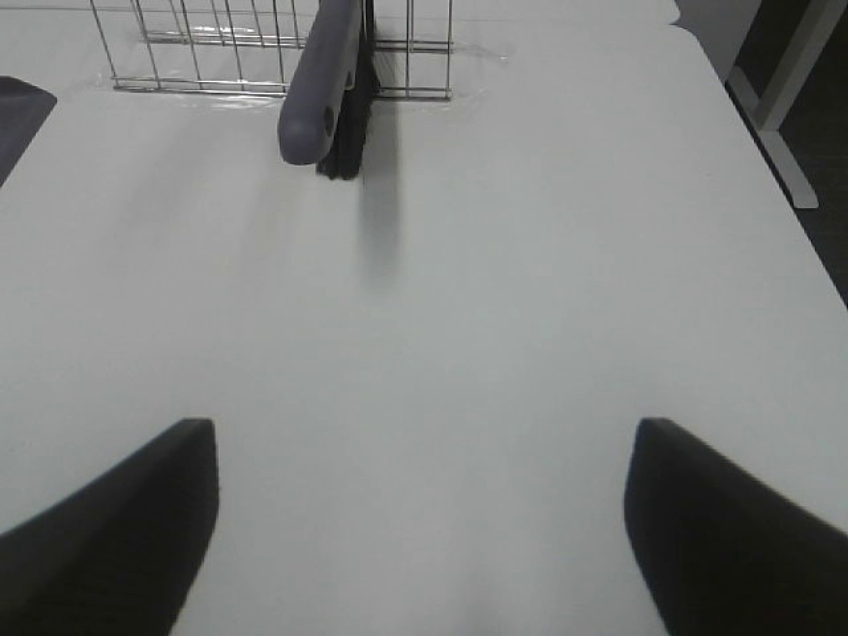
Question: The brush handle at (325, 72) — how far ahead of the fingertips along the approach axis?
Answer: 12.6in

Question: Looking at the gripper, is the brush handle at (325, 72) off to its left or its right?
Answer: left

